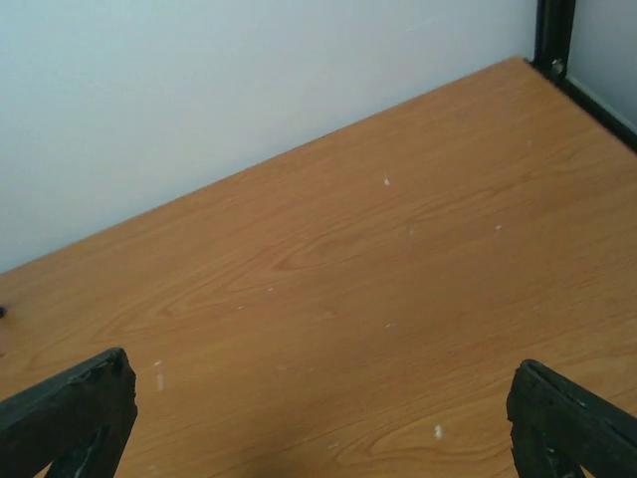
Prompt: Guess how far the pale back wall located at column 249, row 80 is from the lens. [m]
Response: Estimated at 0.470 m.

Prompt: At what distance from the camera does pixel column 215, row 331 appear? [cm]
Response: 39.5 cm from the camera.

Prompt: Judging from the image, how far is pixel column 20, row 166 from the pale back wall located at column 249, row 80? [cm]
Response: The distance is about 32.6 cm.

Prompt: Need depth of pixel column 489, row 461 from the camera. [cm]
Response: It's 24.8 cm away.

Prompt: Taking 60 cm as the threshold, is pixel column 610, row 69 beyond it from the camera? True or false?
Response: False

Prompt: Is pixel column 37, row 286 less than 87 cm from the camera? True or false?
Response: True

